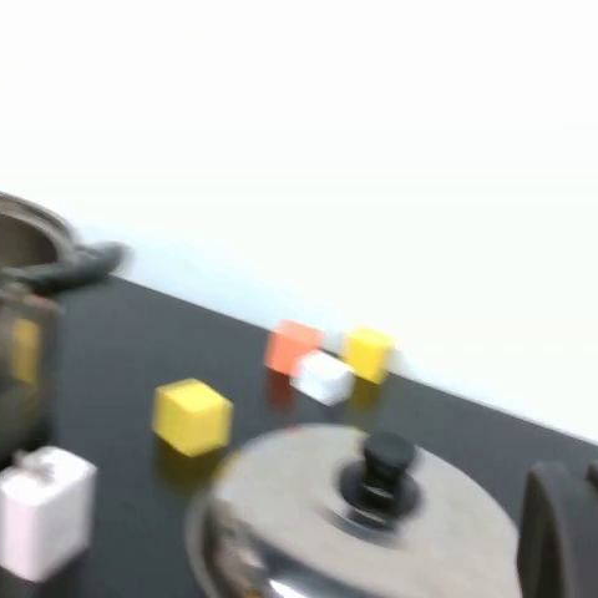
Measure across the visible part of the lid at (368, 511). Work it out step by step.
Real span ≈ 18.6 cm
Edges: (208, 511), (502, 511)
Span in pixels = 502 − 208 = 294 px
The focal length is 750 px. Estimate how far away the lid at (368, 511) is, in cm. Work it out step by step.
Distance from the camera = focal length × real span ÷ span in pixels = 750 × 18.6 ÷ 294 = 47.4 cm
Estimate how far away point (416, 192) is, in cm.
66.7
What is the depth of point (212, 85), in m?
0.708
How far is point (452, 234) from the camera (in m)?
0.668
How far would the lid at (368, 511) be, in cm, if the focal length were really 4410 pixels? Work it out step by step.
Distance from the camera = focal length × real span ÷ span in pixels = 4410 × 18.6 ÷ 294 = 279.0 cm
